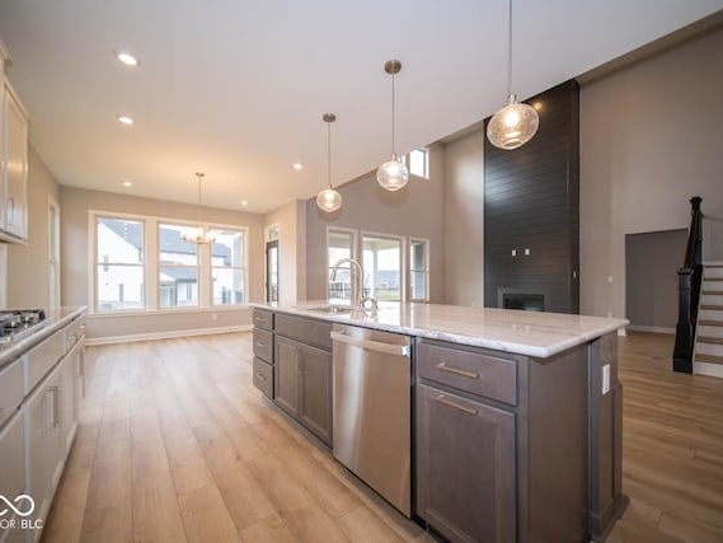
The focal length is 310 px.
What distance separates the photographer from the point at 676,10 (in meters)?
1.76

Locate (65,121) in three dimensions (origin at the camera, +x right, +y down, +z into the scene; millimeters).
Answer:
(-2873, -1459, 3097)

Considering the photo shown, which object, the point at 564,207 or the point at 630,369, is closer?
the point at 630,369

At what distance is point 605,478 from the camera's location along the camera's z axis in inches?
52.2

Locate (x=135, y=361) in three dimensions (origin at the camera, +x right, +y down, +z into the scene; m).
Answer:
(-3.09, 1.24, 4.33)

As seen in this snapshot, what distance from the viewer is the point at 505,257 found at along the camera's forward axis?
21.7 feet

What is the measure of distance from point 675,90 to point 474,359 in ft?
24.2

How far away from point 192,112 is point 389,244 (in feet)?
17.3

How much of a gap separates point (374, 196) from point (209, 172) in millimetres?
3517

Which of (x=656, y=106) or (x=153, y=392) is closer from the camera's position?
(x=153, y=392)

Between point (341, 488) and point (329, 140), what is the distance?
3.24m

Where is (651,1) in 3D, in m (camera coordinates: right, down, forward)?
(1.65, -1.53, 1.71)

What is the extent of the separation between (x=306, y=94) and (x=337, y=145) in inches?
40.1

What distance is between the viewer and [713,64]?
492 cm

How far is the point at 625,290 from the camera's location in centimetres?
563

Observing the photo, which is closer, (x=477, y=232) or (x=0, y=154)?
(x=0, y=154)

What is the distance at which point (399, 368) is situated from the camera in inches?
54.7

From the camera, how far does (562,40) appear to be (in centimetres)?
201

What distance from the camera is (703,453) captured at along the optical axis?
1.85 metres

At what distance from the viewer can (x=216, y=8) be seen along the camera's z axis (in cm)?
182

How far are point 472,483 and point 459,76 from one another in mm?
2647

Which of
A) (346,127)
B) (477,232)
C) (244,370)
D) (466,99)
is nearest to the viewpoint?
(466,99)

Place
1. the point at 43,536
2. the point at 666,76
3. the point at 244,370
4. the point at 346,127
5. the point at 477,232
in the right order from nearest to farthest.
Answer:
the point at 43,536 → the point at 346,127 → the point at 244,370 → the point at 666,76 → the point at 477,232
